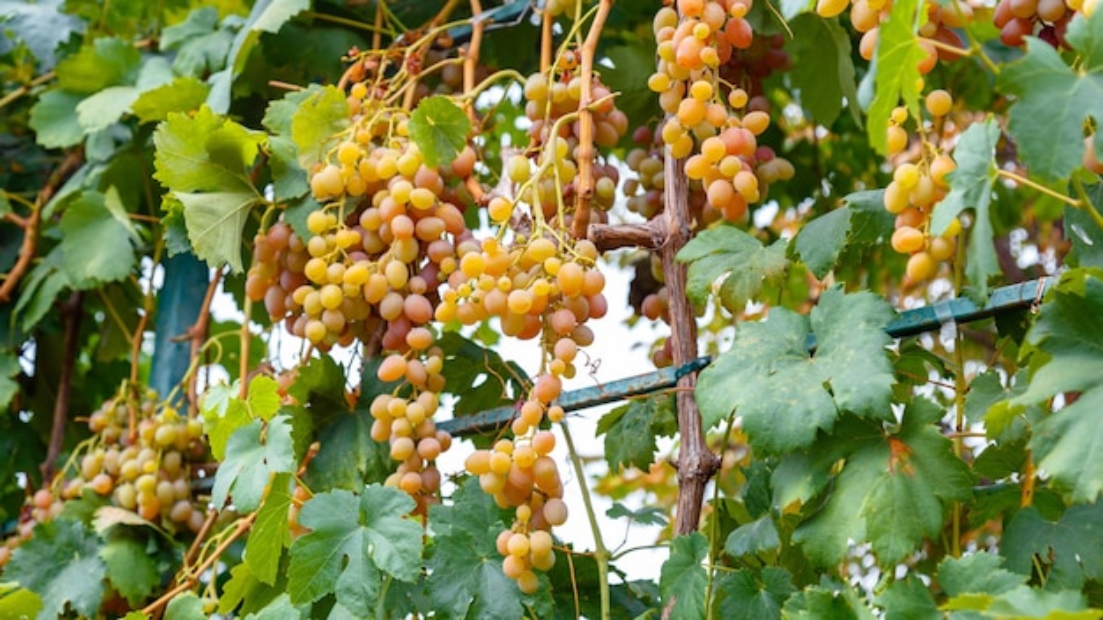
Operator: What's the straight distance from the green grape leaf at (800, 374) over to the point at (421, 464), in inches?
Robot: 14 inches
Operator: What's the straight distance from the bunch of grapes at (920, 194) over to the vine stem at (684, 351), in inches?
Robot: 11 inches
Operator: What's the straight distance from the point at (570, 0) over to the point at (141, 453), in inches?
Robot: 23 inches
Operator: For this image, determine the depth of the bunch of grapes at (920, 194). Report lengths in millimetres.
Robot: Its depth is about 1338 millimetres.
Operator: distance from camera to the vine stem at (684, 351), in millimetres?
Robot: It's about 1558 millimetres away.
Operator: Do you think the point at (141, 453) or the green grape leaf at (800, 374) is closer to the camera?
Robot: The green grape leaf at (800, 374), it seems.
